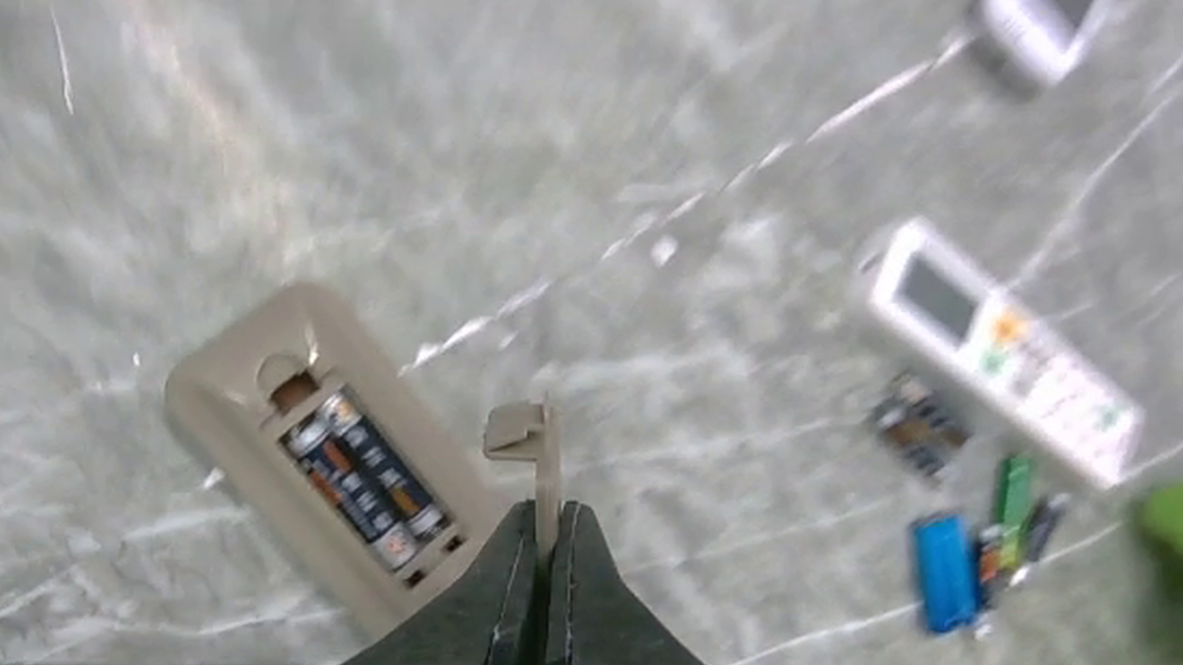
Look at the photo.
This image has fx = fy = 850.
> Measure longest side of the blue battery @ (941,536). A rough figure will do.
roughly 4 centimetres
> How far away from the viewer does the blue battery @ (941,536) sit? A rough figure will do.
roughly 31 centimetres
